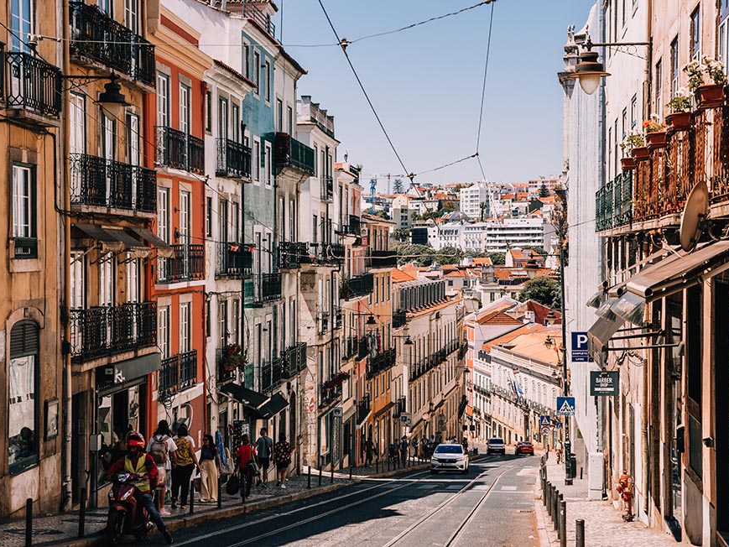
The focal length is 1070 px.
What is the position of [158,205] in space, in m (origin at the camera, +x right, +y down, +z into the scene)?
(-4.84, -1.58, 25.04)

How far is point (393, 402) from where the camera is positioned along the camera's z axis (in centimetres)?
6642

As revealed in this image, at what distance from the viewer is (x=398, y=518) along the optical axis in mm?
21964

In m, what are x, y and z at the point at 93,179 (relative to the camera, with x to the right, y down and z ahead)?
(-5.03, -1.74, 19.82)

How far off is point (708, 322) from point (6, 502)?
34.5 ft

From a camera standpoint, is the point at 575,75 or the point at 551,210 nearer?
the point at 575,75

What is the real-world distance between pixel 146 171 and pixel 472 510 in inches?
429

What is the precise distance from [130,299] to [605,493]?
1482cm

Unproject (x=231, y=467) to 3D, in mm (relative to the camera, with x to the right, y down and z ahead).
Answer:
(-3360, 4892, 26872)

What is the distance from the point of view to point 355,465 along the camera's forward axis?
175 feet

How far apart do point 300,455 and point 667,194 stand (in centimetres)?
2822

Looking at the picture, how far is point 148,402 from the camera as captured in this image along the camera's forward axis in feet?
77.4

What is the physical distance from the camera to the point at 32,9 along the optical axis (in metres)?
17.2

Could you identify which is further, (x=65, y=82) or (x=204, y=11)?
(x=204, y=11)

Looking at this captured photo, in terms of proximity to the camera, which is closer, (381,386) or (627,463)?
(627,463)

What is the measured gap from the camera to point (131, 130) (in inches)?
891

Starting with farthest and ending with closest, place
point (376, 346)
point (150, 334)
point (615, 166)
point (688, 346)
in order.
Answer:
1. point (376, 346)
2. point (615, 166)
3. point (150, 334)
4. point (688, 346)

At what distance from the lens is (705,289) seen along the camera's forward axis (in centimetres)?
1403

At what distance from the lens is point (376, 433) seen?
6175 cm

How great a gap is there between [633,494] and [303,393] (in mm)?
19379

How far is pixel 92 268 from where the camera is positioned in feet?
67.0

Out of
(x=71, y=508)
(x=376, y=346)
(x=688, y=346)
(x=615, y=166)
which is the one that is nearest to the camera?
(x=688, y=346)

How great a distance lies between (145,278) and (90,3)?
6.27 m
